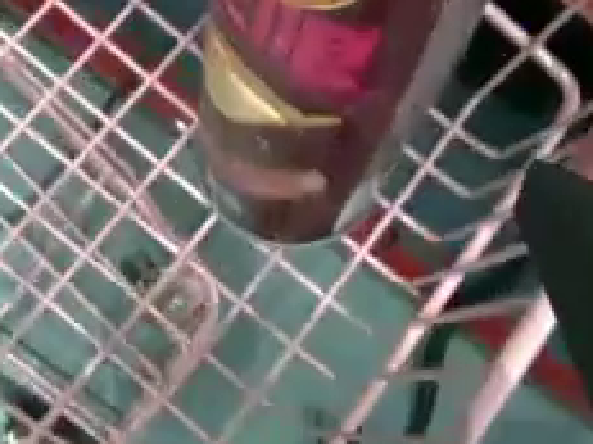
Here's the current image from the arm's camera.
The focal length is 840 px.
From the camera, how far is the surface at (445,16)? [inches] Just the number.
6.7
Does the surface at (322,80) fall at a range of less than 20 inches from the camera?
yep
Is the surface at (335,26) nearer than 12 inches to the camera or not?
yep
How far does the camera sit from the surface at (245,11)? [inches] Just the number.
6.8
distance camera the surface at (278,157)
[inches] Just the number.
8.7
